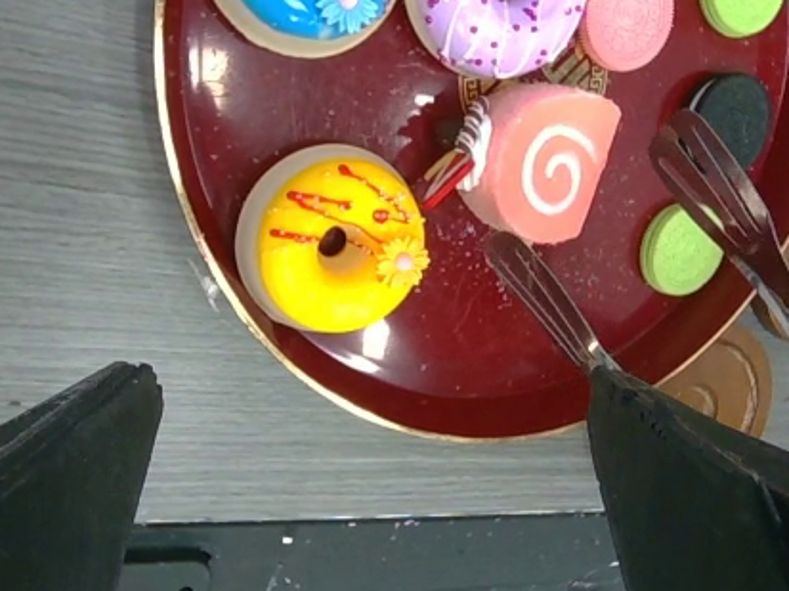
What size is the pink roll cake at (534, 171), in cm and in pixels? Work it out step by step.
Real span ≈ 5.5 cm
Edges: (512, 232), (565, 87)
Span in the image = sqrt((565 - 512)^2 + (232 - 87)^2) = 154 px
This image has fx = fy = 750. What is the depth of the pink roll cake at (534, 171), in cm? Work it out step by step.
Depth = focal length * real span / span in the image = 750 * 5.5 / 154 = 26.8 cm
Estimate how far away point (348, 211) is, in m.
0.255
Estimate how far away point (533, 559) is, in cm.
38.4
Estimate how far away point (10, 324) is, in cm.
25.6
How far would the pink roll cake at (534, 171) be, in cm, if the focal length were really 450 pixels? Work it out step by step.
Depth = focal length * real span / span in the image = 450 * 5.5 / 154 = 16.1 cm
